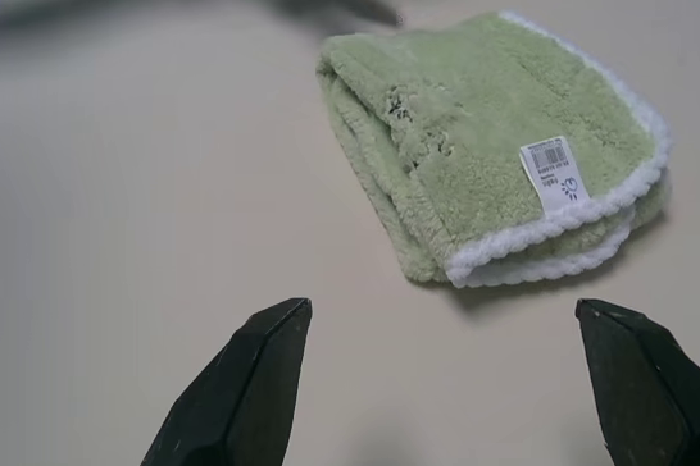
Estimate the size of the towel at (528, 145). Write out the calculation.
Actual size ≈ 14.7 cm
Opposite edges: (356, 171), (664, 125)
Apparent size = sqrt((664 - 356)^2 + (171 - 125)^2) = 311 px
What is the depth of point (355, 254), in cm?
22.9
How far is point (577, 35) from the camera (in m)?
0.351
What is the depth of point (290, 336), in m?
0.111
